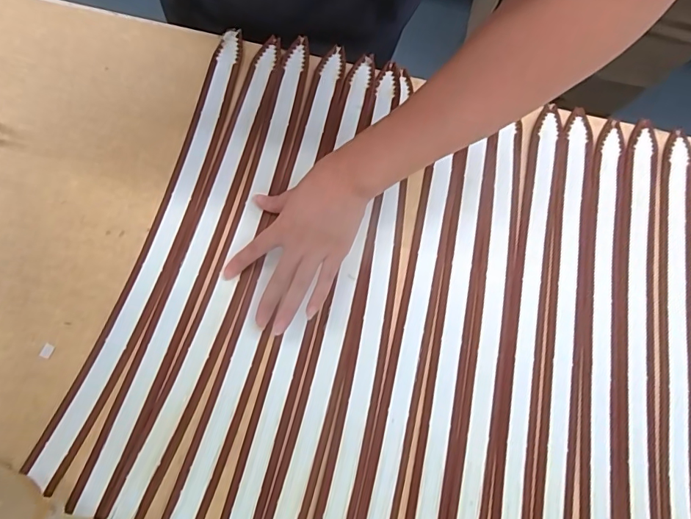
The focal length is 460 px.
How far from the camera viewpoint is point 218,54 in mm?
491

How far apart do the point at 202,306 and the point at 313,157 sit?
19.8cm

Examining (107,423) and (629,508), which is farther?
(629,508)

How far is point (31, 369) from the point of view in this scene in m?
0.412

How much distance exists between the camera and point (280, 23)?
19.78 inches

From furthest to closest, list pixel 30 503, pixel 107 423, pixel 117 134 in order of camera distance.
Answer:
pixel 117 134
pixel 107 423
pixel 30 503

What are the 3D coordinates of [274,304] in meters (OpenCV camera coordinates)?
(-0.071, 0.043, 0.449)

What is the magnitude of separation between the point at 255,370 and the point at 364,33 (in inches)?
16.08

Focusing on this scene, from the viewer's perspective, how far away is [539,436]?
0.482 meters

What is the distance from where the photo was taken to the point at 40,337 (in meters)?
0.417

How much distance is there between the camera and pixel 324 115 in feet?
1.652

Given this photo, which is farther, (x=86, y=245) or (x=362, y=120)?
(x=362, y=120)

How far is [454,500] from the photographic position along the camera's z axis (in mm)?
458

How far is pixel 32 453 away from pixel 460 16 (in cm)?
152.0

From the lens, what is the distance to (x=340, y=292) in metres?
0.476

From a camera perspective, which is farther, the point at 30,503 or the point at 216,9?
the point at 216,9

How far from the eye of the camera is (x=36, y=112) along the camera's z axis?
1.466ft

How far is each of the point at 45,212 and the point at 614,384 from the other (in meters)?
0.599

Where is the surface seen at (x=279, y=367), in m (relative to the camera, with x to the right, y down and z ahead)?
(-0.067, 0.104, 0.456)

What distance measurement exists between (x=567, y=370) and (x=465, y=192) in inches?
7.95

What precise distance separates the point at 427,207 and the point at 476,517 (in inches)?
11.54

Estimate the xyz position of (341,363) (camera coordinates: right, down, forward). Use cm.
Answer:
(-0.7, 10.0, 46.4)

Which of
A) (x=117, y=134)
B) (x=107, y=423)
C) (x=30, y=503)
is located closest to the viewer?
(x=30, y=503)
